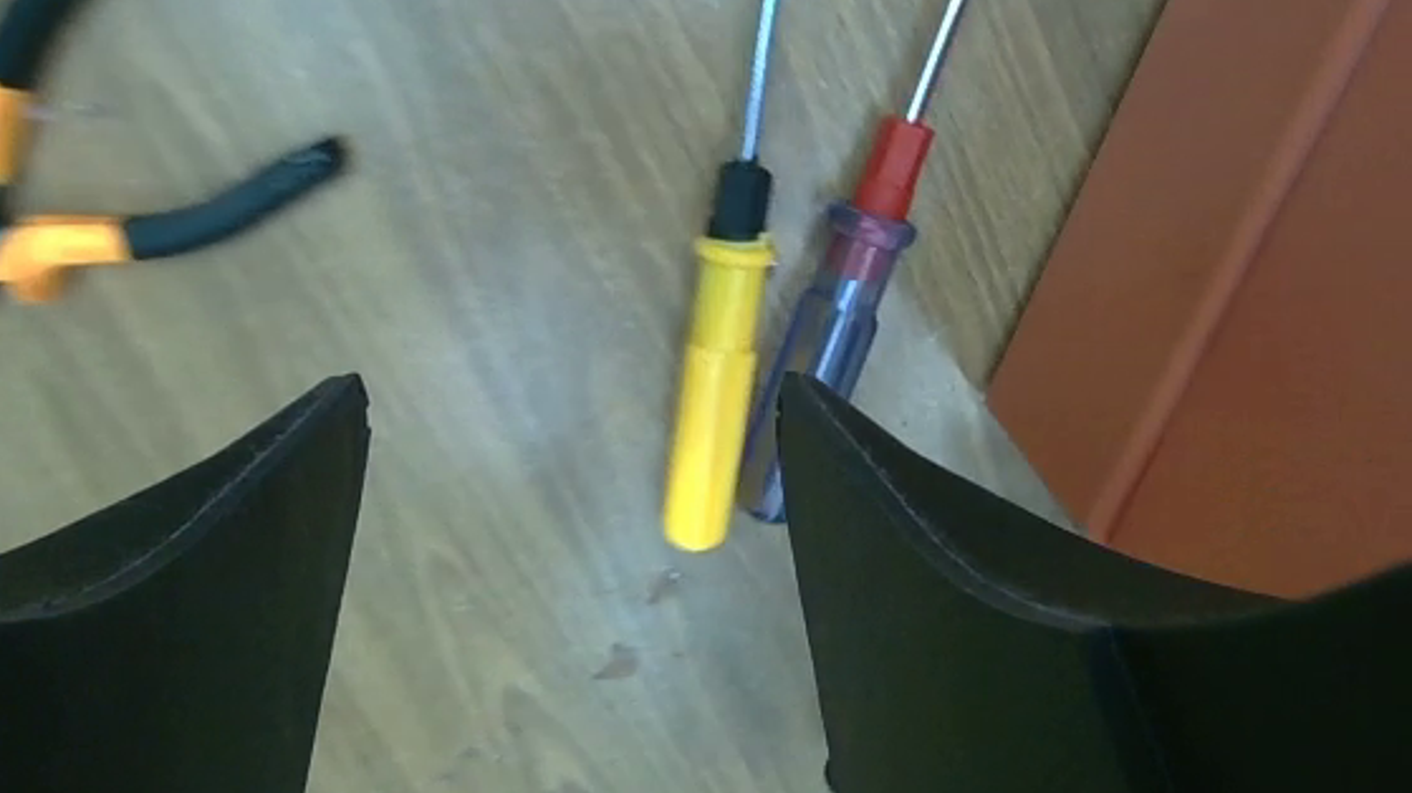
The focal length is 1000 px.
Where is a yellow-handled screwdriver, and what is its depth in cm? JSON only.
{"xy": [736, 253], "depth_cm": 23.0}
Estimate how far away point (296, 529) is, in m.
0.11
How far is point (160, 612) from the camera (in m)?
0.08
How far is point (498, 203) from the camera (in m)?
0.25
